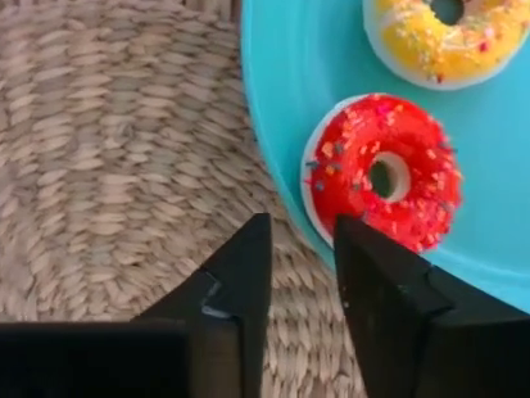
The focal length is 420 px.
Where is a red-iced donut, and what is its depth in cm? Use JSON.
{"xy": [377, 129], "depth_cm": 11.3}
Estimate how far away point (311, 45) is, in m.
0.13
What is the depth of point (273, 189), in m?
0.15
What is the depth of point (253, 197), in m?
0.15
